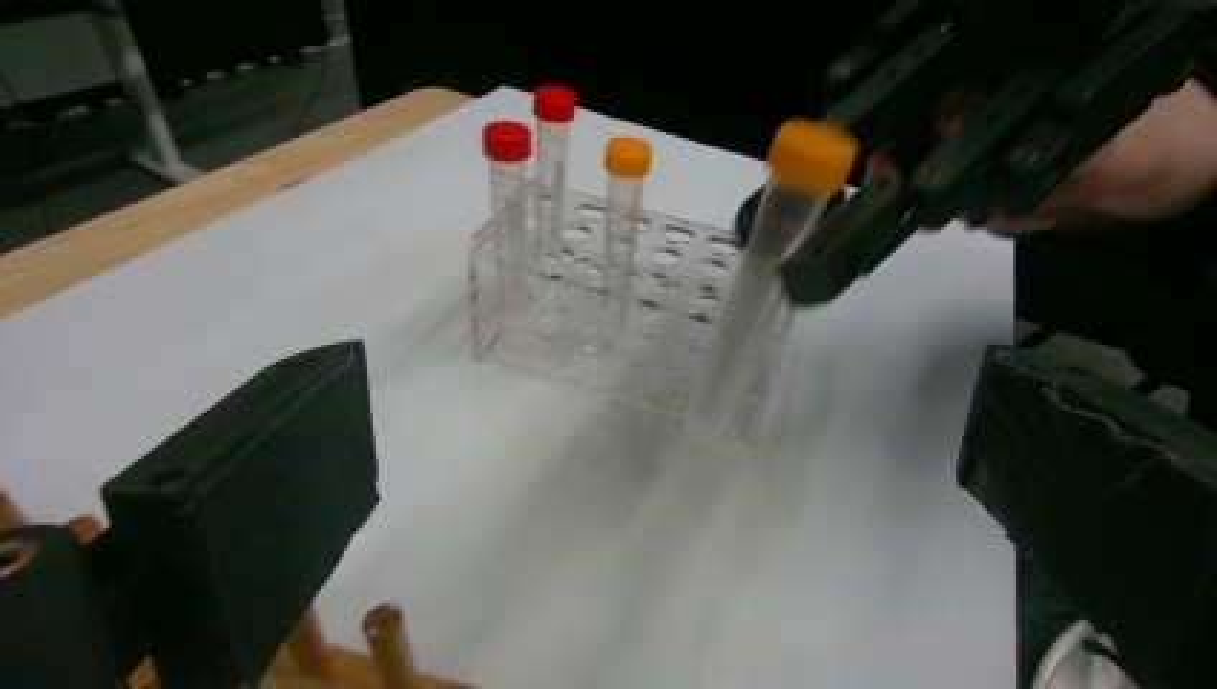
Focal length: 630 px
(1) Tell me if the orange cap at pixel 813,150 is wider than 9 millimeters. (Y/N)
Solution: Y
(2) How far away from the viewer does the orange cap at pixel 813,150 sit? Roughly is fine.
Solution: Roughly 0.15 meters
